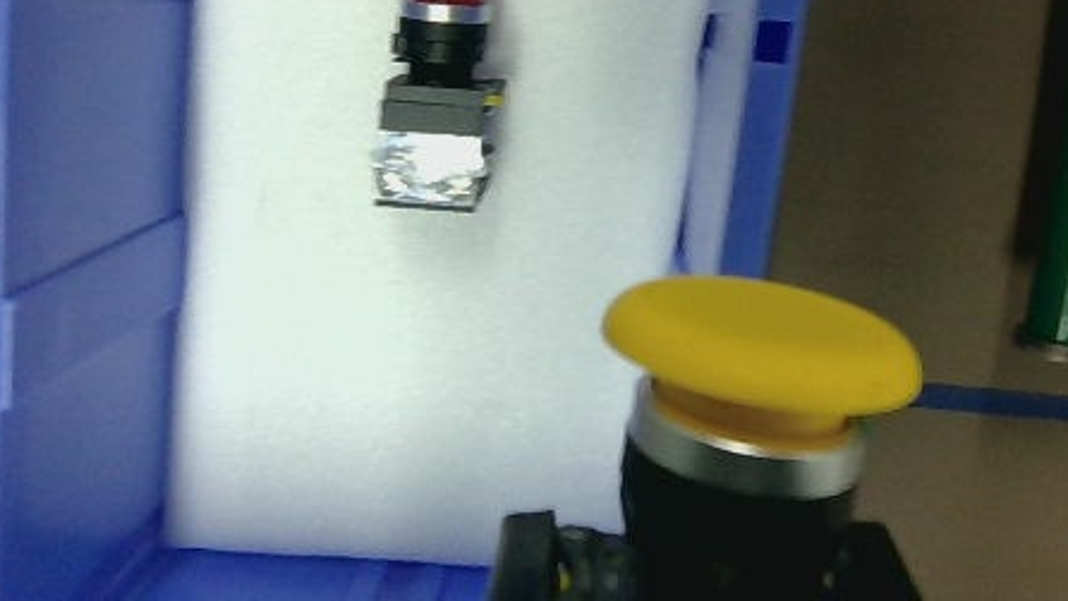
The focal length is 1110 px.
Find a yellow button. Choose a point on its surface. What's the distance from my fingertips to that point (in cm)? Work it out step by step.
Where the fingertips would meet: pixel (710, 582), depth ≈ 16.0 cm
Yellow button: pixel (765, 345), depth ≈ 14.5 cm
Ahead = object depth - fingertip depth = 14.5 - 16.0 = -1.5 cm
Right of the fingertips ≈ 0.6 cm
Down from the fingertips ≈ -3.6 cm
Straight-line distance = sqrt(ahead^2 + right^2 + down^2) = sqrt((-1.5)^2 + 0.6^2 + (-3.6)^2) = 3.9 cm
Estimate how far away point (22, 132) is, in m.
0.279
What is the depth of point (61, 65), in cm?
29.3
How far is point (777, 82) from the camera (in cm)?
28.5
